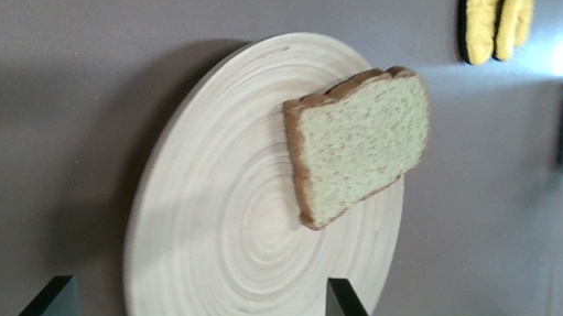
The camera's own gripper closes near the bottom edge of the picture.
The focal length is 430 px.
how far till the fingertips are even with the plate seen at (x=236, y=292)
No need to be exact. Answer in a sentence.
The forward distance from the fingertips along the approach axis to the plate seen at (x=236, y=292) is 17 cm.

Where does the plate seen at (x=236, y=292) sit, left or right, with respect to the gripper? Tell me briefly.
The plate seen at (x=236, y=292) lies to the gripper's right.

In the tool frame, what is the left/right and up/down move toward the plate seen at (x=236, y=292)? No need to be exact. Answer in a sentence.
The gripper should go 2 cm to the right and 7 cm down.

